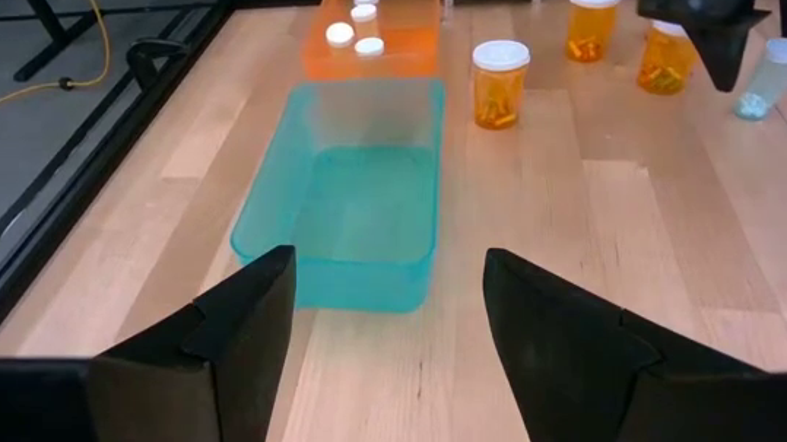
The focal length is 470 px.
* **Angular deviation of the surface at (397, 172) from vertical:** 89 deg
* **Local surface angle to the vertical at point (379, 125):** 7 deg
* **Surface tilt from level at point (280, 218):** 80 deg
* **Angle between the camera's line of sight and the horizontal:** 50 deg
